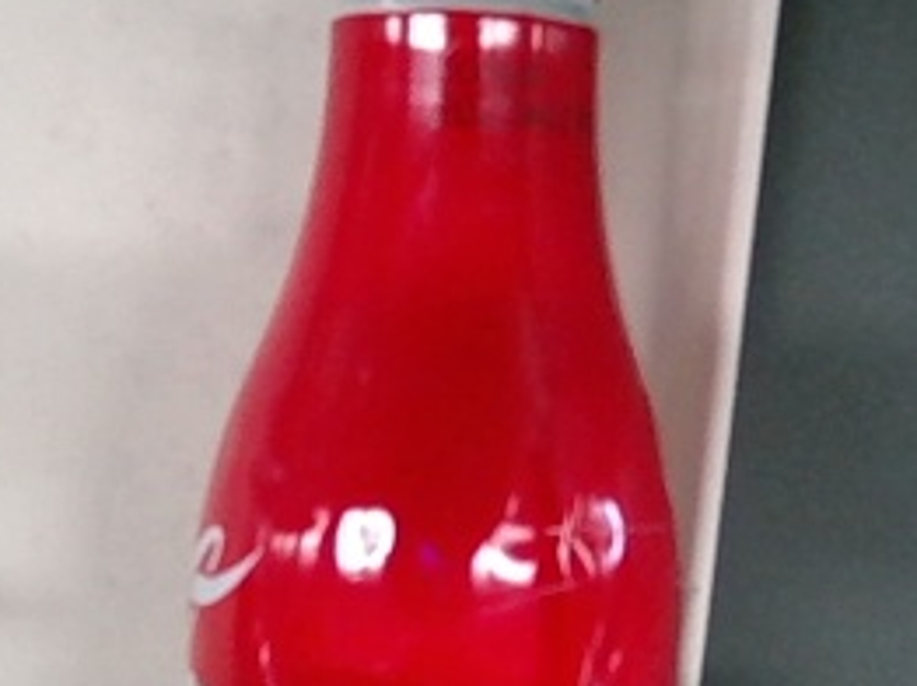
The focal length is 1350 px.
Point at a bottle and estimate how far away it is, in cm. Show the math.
Position in the image: (435, 582)
Edge pixels: (213, 485), (668, 494)
Size in pixels = sqrt((668 - 213)**2 + (494 - 485)**2) = 455 px
True size ~ 4.2 cm
Distance from the camera = focal length * true size / size in pixels = 1350 * 4.2 / 455 = 12.5 cm
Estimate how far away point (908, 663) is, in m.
0.193
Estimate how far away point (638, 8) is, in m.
0.179
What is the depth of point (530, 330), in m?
0.119
